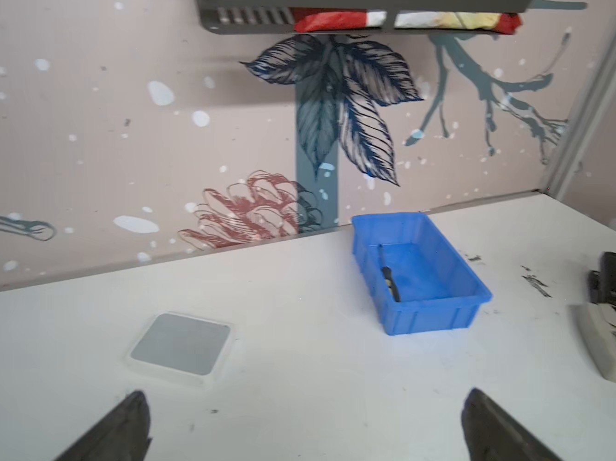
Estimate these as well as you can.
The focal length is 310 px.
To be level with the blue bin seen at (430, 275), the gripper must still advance 34.3 cm.
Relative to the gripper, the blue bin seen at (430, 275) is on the right.
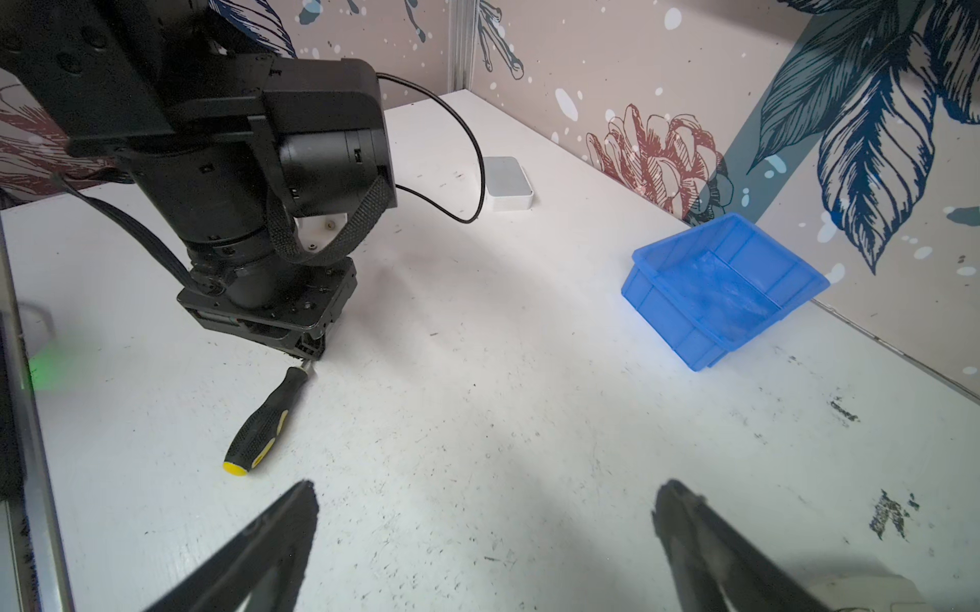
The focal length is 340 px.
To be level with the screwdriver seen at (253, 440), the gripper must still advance 12.2 cm.
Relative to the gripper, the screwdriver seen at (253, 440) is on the left.
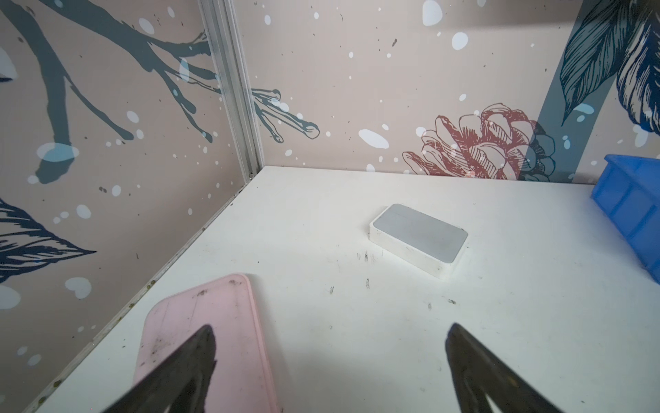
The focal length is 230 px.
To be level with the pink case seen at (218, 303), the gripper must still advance 8.3 cm.
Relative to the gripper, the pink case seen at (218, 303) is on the left.
